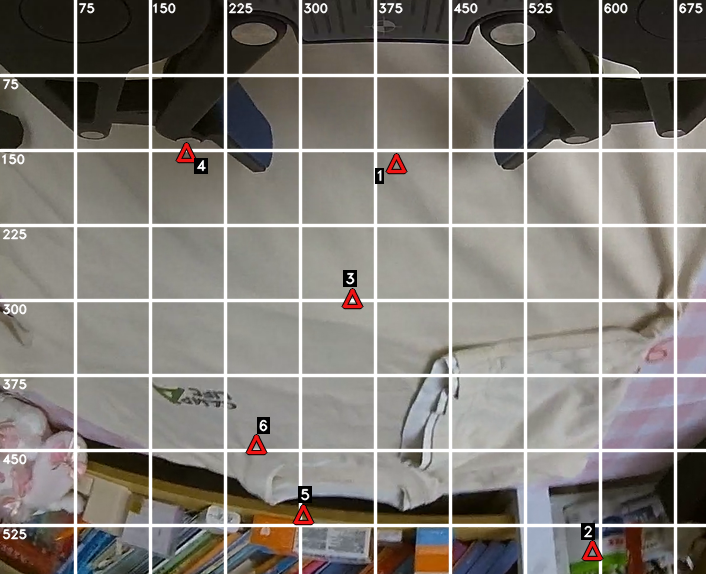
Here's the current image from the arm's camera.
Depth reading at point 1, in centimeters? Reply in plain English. 17.9 cm, roughly.
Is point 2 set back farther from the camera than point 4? yes
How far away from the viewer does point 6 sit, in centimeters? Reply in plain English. Maybe 40.1 cm.
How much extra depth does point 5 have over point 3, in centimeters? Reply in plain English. 22.6 cm, approximately.
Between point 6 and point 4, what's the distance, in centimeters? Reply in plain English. 30.3 cm or so.
